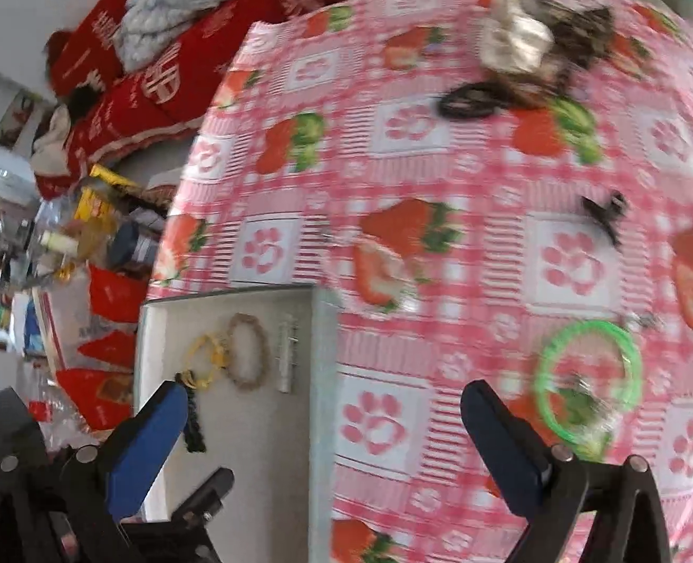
- please estimate depth for the surface at column 498, row 56
I need it in cm. Return JSON.
- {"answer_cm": 22.2}
- Which is the closer of the two, the surface at column 284, row 208 or the surface at column 471, row 447? Return JSON.
- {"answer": "surface at column 471, row 447"}
- Of the surface at column 475, row 40 and the surface at column 530, row 203, which sits deeper in the scene? Return JSON.
- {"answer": "surface at column 475, row 40"}
- So how far is the surface at column 471, row 447 from the surface at column 214, row 401 (cm)? Return JSON.
- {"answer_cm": 21.7}
- Would you say the surface at column 198, row 236 sits under 76 centimetres away from the camera? Return JSON.
- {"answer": true}
